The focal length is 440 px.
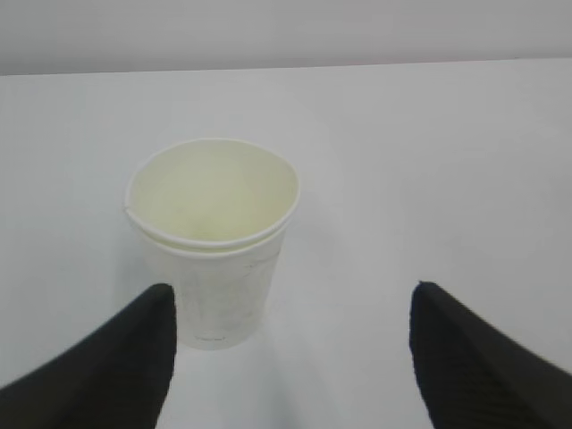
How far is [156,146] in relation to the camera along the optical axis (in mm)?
344

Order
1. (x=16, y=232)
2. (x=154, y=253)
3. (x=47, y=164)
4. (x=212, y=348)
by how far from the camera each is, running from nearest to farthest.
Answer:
(x=154, y=253)
(x=212, y=348)
(x=16, y=232)
(x=47, y=164)

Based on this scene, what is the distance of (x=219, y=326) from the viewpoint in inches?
8.06

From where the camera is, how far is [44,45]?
1.409 ft

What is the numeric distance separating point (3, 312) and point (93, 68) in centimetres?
31.0

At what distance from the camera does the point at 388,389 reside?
211 mm

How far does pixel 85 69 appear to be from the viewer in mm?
455

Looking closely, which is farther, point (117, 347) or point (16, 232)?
point (16, 232)

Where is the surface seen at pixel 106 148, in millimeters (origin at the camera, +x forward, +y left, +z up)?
(334, 136, 39)

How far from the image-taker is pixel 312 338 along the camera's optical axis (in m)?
0.228

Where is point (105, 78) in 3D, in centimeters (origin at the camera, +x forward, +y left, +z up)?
(41.9, 17.2, 11.5)

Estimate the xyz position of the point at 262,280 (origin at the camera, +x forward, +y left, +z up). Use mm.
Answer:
(197, 11, -36)

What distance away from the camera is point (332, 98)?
44.0 cm

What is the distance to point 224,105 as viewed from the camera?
40.4cm

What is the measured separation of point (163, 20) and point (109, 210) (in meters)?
0.246

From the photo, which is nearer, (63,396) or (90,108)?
(63,396)

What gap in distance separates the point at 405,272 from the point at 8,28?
0.413 metres

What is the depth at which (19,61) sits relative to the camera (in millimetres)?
432

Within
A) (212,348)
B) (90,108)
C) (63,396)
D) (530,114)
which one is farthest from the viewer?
(530,114)

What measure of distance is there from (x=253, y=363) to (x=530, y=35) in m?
0.579

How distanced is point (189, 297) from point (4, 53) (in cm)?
37.6

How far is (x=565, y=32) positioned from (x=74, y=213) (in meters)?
0.642

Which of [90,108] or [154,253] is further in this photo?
[90,108]
